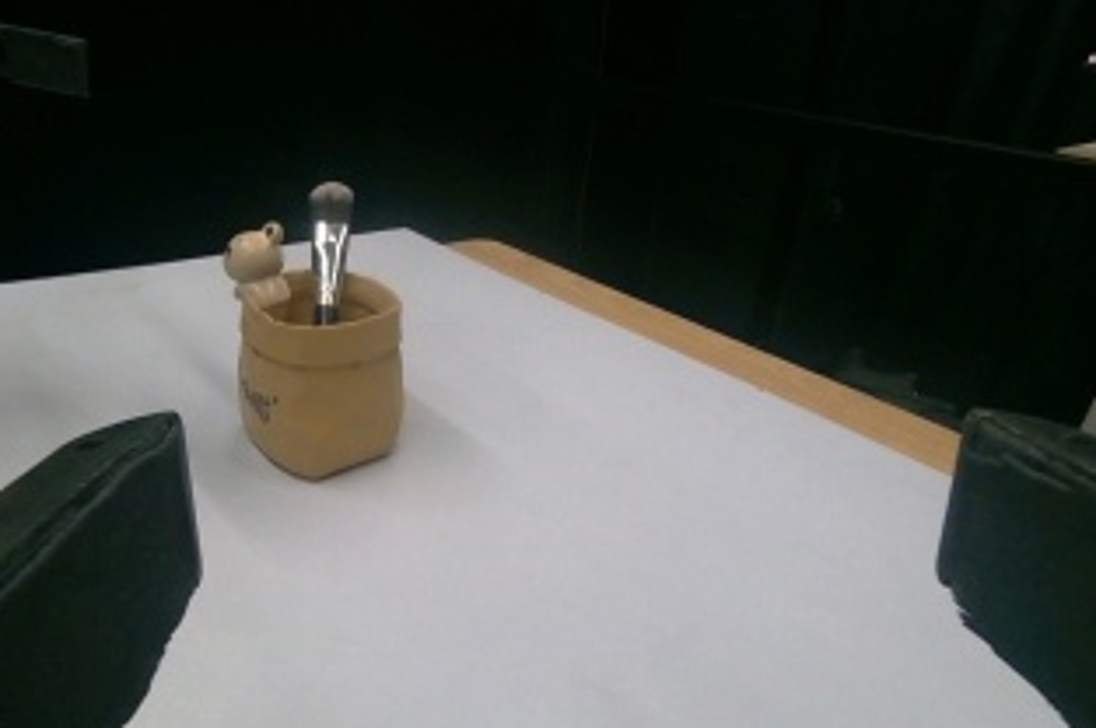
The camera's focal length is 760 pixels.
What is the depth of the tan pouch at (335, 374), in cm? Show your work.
Real span ≈ 7.3 cm
Opposite edges: (239, 374), (400, 374)
Span in pixels = 400 - 239 = 161 px
Distance = focal length × real span / span in pixels = 760 × 7.3 / 161 = 34.5 cm
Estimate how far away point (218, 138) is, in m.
1.04
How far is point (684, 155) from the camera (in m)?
1.51
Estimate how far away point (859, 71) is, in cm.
141.9
